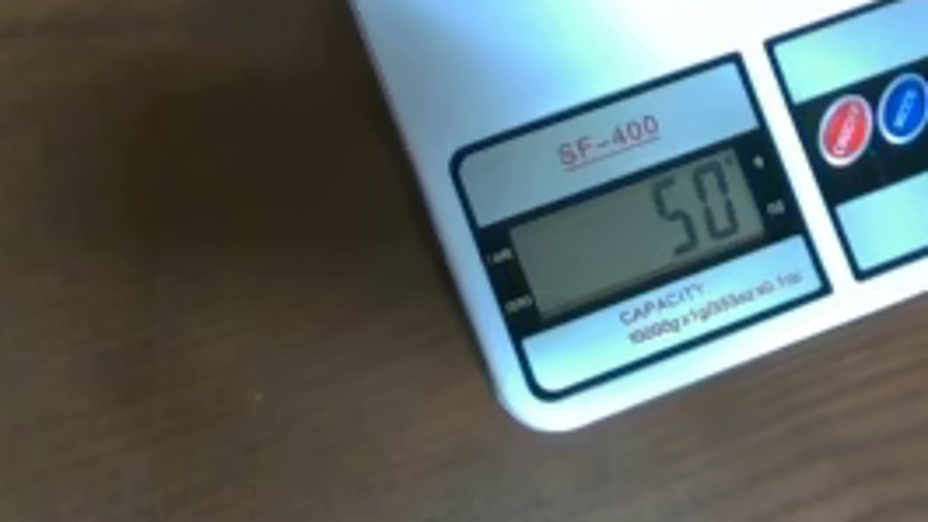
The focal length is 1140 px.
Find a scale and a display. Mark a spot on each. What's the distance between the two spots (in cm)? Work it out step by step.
Scale: at (754, 110), depth ≈ 24.4 cm
Display: at (656, 225), depth ≈ 23.9 cm
Difference in the image plane ≈ 3.3 cm
Depth difference = 24.4 - 23.9 = 0.5 cm
Total distance = √(difference in the image plane² + depth difference²) = √(3.3² + 0.5²) = 3.3 cm
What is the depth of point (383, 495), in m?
0.241
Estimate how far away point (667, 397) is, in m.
0.248
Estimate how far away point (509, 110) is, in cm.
24.0
